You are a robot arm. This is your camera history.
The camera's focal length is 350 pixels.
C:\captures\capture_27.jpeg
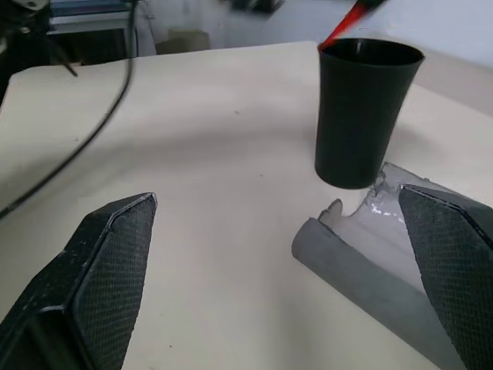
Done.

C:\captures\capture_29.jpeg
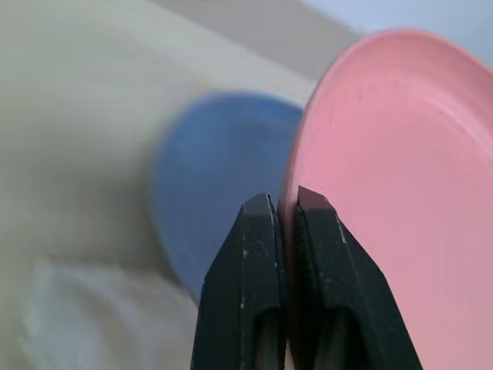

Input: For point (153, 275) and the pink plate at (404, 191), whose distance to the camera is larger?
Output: point (153, 275)
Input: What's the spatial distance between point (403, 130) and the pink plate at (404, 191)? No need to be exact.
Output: 0.03 m
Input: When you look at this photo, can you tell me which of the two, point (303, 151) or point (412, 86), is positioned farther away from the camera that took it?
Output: point (412, 86)
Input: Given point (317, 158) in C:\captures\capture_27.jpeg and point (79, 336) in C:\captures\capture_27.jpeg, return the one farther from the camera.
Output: point (317, 158) in C:\captures\capture_27.jpeg
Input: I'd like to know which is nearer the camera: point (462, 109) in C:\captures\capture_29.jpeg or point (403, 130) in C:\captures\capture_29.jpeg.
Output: point (403, 130) in C:\captures\capture_29.jpeg
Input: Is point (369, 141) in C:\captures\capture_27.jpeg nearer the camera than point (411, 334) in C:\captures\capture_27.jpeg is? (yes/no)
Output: no
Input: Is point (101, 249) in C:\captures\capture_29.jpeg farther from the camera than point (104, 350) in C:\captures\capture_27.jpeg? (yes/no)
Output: yes
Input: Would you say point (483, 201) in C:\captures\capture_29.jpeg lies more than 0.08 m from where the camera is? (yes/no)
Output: yes
